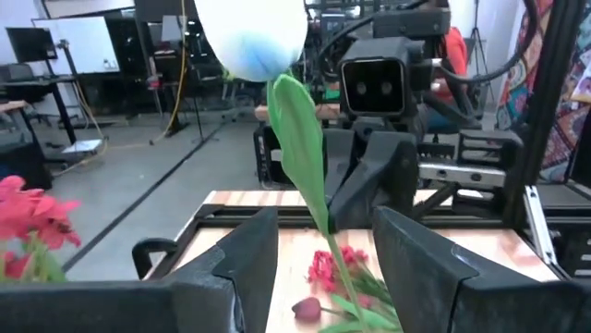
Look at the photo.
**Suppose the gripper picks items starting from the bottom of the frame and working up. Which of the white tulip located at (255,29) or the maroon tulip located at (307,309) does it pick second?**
The white tulip

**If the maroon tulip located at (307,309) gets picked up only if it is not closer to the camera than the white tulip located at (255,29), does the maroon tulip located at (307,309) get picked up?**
Yes

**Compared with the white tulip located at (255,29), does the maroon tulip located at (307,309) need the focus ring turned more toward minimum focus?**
No

